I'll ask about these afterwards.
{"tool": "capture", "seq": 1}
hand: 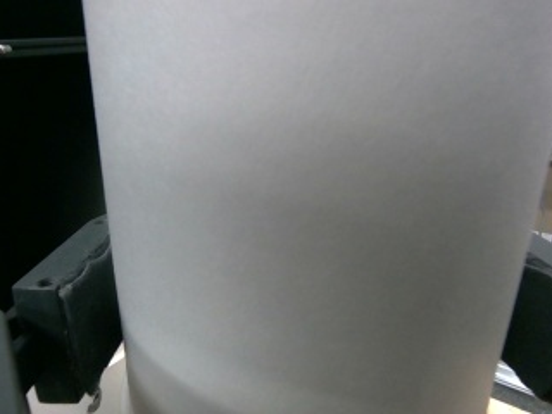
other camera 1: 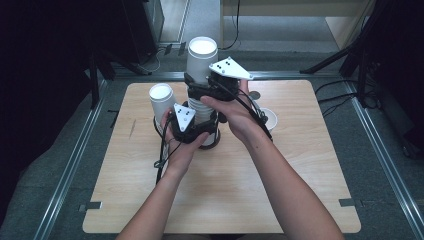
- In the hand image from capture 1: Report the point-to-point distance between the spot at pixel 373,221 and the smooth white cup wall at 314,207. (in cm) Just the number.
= 0.7
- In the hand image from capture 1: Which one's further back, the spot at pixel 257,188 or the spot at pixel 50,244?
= spot at pixel 50,244
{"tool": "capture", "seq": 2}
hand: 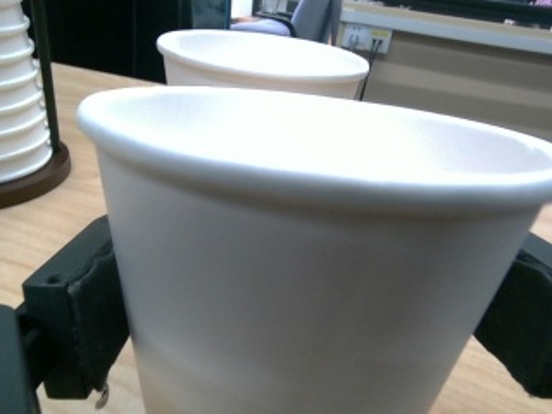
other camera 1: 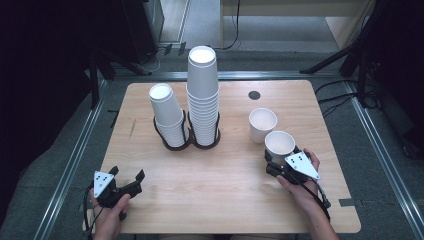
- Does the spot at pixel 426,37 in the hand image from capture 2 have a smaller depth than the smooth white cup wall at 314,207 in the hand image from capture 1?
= no
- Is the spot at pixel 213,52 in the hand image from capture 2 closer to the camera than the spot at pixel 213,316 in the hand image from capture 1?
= no
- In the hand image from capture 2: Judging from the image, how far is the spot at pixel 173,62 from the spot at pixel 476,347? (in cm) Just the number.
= 18.2
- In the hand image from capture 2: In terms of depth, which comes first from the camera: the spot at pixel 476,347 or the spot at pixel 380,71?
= spot at pixel 476,347
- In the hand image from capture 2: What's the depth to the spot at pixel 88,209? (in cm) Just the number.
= 23.1
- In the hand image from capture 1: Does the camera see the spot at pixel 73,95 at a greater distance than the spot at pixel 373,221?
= yes
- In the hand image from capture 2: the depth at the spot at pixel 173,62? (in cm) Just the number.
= 13.9
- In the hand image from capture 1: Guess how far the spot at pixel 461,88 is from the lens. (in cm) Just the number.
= 4.2
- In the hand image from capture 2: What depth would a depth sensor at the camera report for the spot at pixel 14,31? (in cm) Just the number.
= 20.0
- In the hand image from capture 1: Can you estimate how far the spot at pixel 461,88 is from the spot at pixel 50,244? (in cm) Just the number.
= 115.2
